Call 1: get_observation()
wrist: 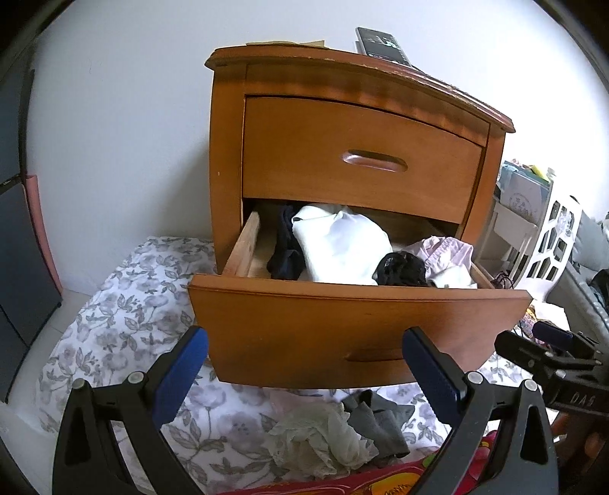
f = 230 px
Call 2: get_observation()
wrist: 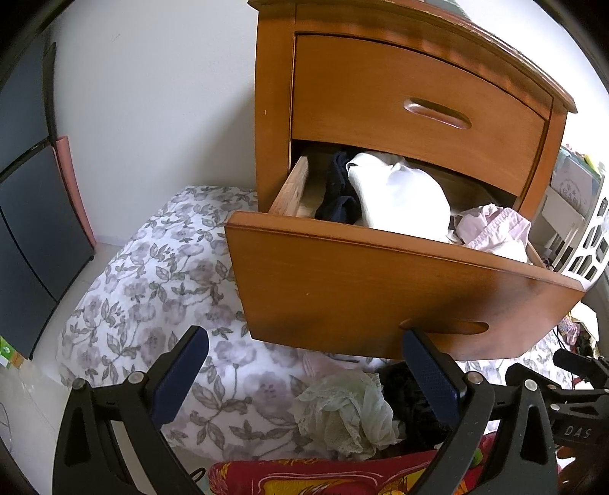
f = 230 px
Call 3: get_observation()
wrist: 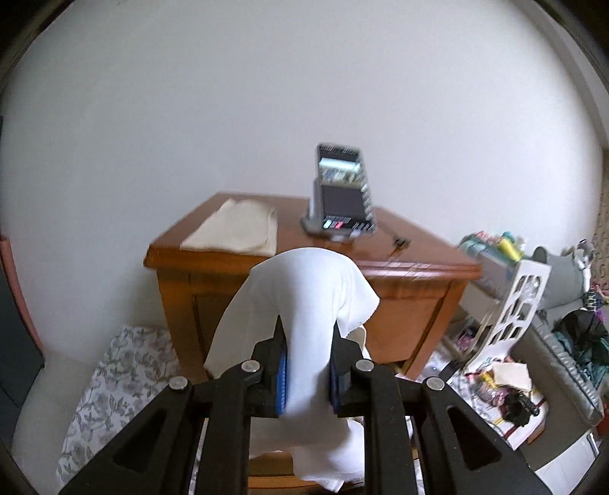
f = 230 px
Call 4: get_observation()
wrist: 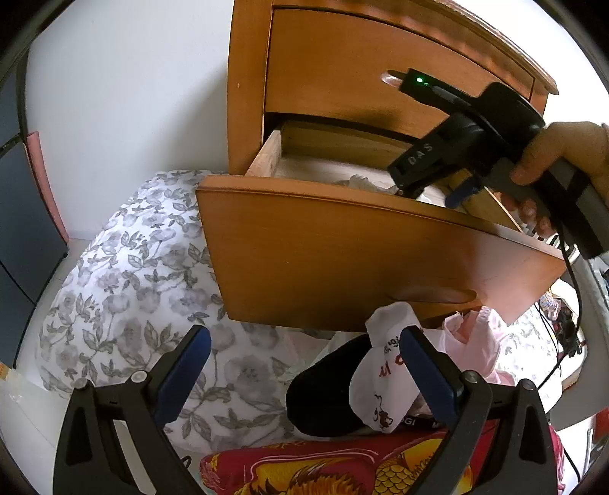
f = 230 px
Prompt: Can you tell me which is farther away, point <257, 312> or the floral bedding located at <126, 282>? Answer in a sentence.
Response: Of point <257, 312> and the floral bedding located at <126, 282>, the one with the larger depth is the floral bedding located at <126, 282>.

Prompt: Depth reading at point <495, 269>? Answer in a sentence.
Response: Measured from the camera, point <495, 269> is 0.152 meters away.

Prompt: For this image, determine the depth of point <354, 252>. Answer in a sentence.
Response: The range from the camera to point <354, 252> is 0.149 meters.

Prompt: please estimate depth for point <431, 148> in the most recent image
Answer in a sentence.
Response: From where the picture was taken, point <431, 148> in the most recent image is about 0.134 meters away.

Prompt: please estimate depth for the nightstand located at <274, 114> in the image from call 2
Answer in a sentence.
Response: The z-distance from the camera to the nightstand located at <274, 114> in the image from call 2 is 0.253 meters.

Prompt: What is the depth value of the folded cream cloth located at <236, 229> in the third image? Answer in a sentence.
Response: The distance from the camera to the folded cream cloth located at <236, 229> in the third image is 0.294 meters.

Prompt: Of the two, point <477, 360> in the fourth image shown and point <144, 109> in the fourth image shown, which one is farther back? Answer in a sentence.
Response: From the camera's viewpoint, the farther of point <477, 360> in the fourth image shown and point <144, 109> in the fourth image shown is point <144, 109> in the fourth image shown.

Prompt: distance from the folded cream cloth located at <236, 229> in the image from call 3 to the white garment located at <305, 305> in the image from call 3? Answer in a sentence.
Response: Going straight from the folded cream cloth located at <236, 229> in the image from call 3 to the white garment located at <305, 305> in the image from call 3 covers 0.221 meters.

